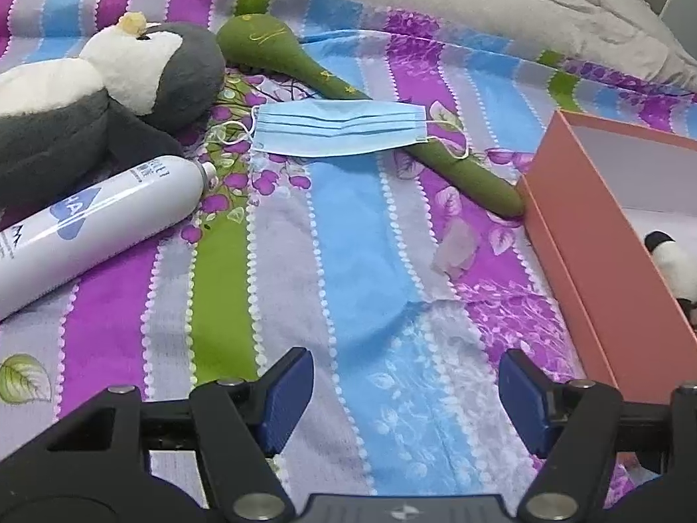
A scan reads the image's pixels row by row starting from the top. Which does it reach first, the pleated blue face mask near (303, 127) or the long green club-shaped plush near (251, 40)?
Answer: the long green club-shaped plush
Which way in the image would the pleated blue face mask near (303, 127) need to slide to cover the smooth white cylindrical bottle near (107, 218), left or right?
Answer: left
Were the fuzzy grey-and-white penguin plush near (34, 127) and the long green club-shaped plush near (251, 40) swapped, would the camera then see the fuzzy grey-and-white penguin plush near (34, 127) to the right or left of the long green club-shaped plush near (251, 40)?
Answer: right
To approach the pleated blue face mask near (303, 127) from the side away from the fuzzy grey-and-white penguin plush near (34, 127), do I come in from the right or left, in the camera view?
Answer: right
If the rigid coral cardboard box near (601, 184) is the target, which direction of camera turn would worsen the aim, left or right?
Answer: left
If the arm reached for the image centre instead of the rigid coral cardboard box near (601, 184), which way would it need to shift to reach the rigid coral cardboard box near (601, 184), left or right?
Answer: right
